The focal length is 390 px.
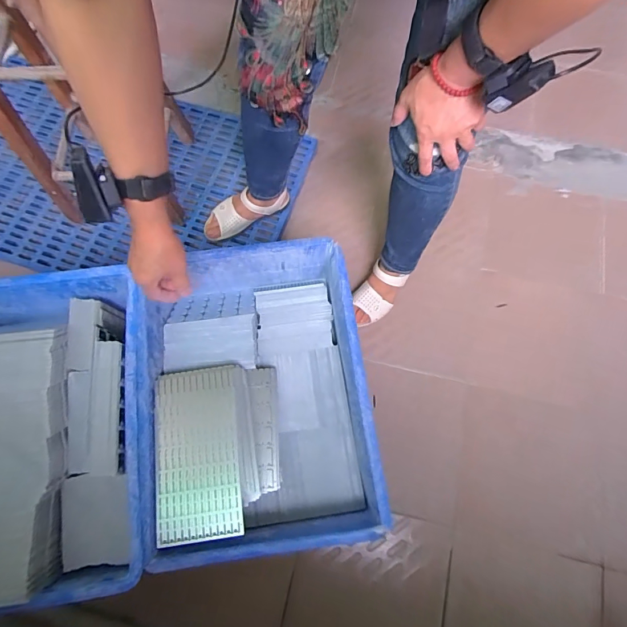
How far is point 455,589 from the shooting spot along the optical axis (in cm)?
80.7

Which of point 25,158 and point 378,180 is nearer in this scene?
point 25,158

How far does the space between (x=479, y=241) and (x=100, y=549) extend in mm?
1048

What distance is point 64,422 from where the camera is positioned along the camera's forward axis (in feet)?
1.99

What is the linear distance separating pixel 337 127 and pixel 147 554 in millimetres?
1129

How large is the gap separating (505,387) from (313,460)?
574mm

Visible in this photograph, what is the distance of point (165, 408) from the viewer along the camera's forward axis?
60.0cm

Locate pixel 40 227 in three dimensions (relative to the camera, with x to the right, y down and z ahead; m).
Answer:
(-0.714, -0.225, 1.006)

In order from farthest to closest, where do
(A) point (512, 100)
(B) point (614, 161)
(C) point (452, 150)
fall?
(B) point (614, 161), (C) point (452, 150), (A) point (512, 100)

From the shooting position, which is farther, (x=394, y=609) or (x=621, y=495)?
(x=621, y=495)

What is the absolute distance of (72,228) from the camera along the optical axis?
1003 mm

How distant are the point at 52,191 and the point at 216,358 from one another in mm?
595

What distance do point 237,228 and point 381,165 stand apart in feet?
1.62

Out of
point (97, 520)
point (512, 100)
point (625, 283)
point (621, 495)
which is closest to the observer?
point (512, 100)

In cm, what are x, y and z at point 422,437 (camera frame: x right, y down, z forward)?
(25.5, 29.1, 90.4)

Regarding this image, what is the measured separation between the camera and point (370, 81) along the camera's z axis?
46.84 inches

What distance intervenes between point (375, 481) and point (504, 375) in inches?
22.62

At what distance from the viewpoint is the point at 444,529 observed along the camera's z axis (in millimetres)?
832

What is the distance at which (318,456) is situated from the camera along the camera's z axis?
0.66 meters

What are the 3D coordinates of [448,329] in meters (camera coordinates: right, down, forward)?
(0.344, 0.040, 0.980)

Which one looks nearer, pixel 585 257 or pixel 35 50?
pixel 35 50

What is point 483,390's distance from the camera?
958 mm

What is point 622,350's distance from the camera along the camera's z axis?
0.94 meters
